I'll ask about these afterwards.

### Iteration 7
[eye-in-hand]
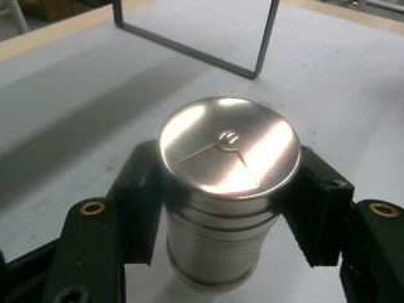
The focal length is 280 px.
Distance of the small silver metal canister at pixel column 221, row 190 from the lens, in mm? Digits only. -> 59

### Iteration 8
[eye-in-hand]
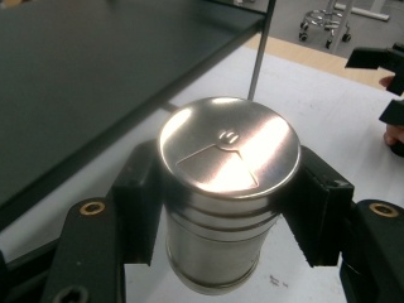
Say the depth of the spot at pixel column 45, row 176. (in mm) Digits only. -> 118
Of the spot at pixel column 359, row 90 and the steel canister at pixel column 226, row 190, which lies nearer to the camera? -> steel canister at pixel column 226, row 190
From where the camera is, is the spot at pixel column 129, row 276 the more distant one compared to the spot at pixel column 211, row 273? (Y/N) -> Y
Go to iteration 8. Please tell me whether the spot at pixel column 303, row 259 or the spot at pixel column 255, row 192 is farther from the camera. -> spot at pixel column 303, row 259
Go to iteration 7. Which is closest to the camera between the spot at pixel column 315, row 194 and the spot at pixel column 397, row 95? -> spot at pixel column 315, row 194
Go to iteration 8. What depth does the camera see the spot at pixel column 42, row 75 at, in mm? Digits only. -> 171
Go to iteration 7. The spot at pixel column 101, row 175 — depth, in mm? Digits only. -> 196
